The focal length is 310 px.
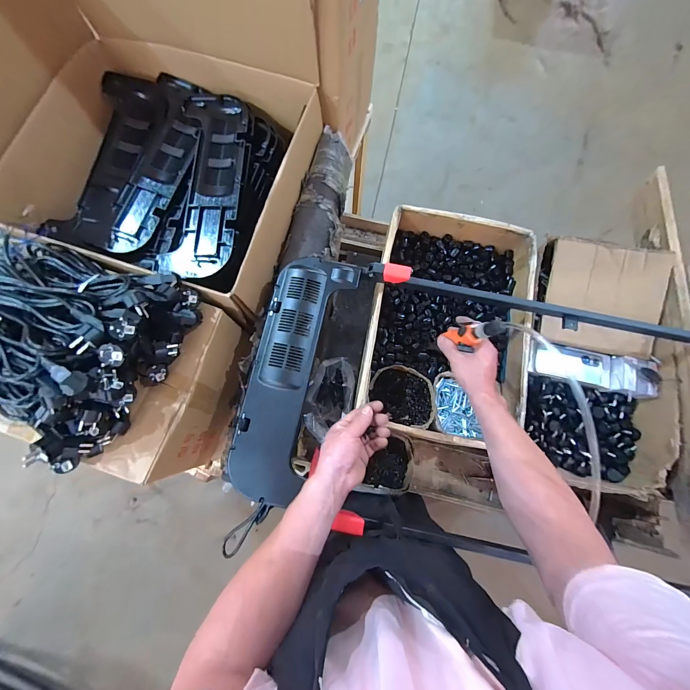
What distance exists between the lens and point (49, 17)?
635 mm

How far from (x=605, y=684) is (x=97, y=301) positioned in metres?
0.73

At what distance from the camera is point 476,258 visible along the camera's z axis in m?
0.81

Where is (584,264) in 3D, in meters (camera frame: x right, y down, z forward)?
(0.591, -0.198, 0.757)

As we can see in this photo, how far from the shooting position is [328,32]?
601mm

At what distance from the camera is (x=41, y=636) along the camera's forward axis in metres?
1.27

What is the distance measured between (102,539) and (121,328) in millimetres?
1486

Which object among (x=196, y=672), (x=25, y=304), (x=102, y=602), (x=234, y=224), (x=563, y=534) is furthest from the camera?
(x=102, y=602)

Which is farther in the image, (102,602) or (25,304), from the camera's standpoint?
(102,602)

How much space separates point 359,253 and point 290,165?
31.8 centimetres

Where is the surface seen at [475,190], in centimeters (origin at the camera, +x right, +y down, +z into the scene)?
(76.5, -90.6, 180.3)

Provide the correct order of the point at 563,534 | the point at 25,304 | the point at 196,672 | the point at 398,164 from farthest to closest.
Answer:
the point at 398,164 > the point at 25,304 > the point at 563,534 > the point at 196,672

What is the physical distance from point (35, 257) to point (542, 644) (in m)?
0.87

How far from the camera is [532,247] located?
0.72 m

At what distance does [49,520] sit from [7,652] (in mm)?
489

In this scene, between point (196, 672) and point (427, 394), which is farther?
point (427, 394)

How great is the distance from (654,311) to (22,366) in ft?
4.12

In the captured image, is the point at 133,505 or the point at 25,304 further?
the point at 133,505

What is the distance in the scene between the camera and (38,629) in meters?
1.27

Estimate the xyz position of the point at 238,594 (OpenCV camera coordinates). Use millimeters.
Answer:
(-132, 310, 382)

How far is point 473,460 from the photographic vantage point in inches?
31.32

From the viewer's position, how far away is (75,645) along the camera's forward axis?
4.250ft

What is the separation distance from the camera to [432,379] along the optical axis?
0.76m
